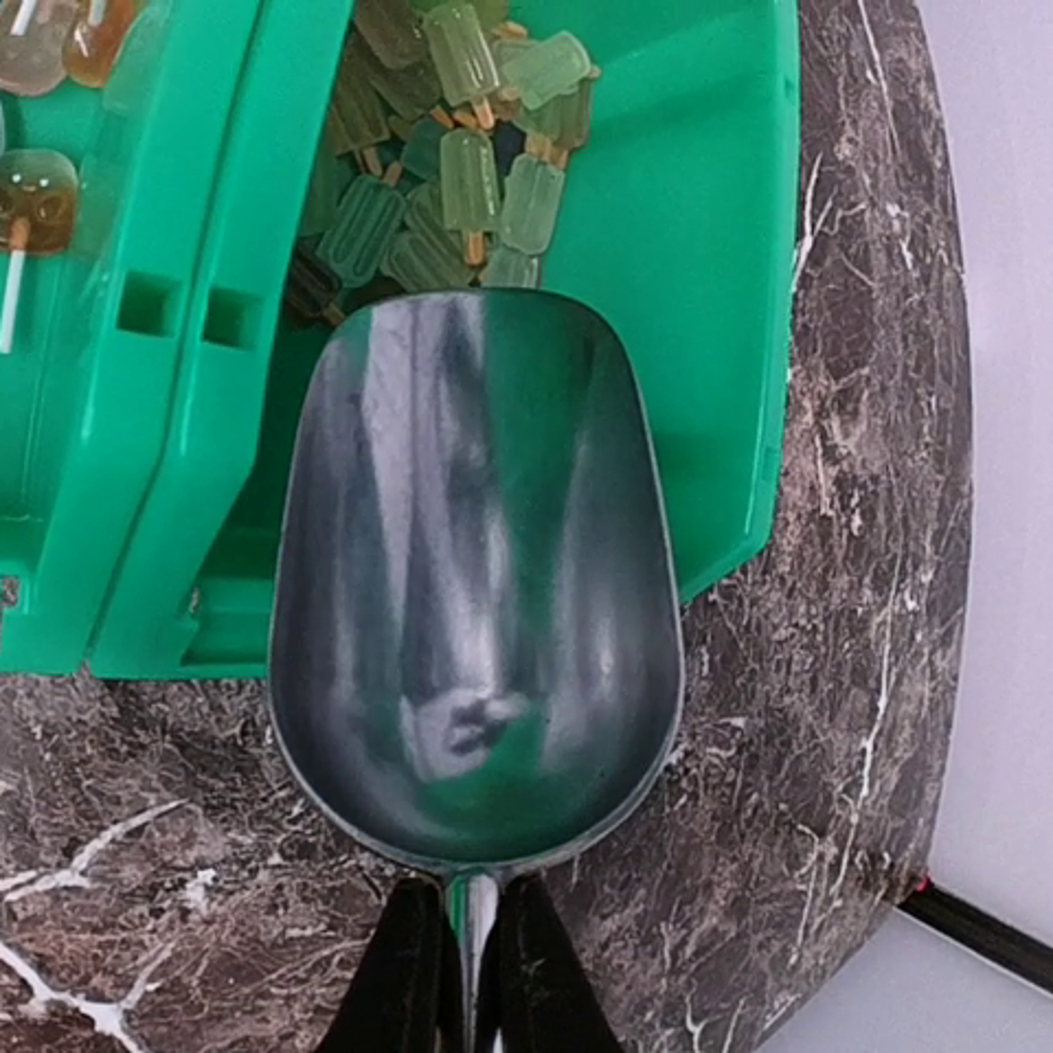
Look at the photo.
Is the breadth of the scoop seen at (477, 667) smaller than 2.4 centimeters?
A) No
B) Yes
A
How far does the camera sit from the scoop seen at (477, 667)?
A) 19 centimeters
B) 10 centimeters
C) 2 centimeters
D) 5 centimeters
B
